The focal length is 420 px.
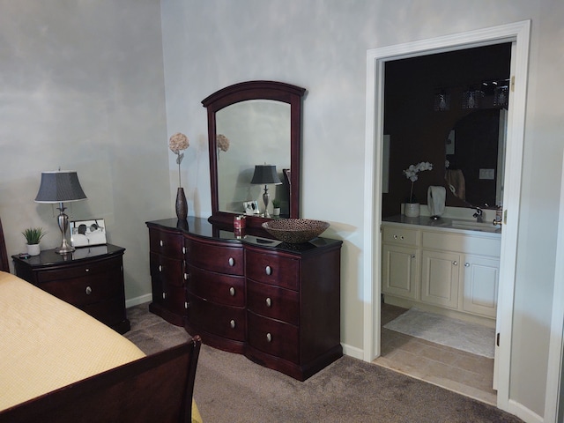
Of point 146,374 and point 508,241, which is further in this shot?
point 508,241

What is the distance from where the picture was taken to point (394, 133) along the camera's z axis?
176 inches

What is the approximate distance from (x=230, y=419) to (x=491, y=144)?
323cm

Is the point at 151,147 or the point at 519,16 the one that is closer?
the point at 519,16

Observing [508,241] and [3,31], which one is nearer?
[508,241]

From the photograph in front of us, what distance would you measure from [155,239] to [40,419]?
2855 mm

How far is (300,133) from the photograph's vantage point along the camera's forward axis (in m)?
3.12

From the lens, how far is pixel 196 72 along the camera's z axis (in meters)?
3.89

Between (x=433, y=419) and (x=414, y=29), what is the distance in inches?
89.2

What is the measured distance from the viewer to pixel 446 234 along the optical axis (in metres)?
3.65

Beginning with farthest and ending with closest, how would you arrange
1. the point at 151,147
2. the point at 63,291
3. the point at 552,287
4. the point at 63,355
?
the point at 151,147
the point at 63,291
the point at 552,287
the point at 63,355

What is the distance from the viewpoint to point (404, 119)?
439 centimetres

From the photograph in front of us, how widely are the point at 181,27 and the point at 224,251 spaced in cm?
228

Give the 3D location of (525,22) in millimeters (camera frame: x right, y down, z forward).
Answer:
(1243, -964, 2139)

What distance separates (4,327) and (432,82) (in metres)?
3.96

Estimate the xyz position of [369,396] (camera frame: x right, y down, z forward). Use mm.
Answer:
(530, 1117, 2537)

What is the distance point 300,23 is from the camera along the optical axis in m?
3.05

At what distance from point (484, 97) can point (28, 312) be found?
3873 millimetres

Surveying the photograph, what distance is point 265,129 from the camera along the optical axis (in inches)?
131

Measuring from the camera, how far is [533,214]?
7.19 ft

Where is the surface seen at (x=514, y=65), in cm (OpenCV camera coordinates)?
(125, -78, 226)

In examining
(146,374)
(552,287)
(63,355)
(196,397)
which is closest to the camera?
(146,374)

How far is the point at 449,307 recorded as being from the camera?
147 inches
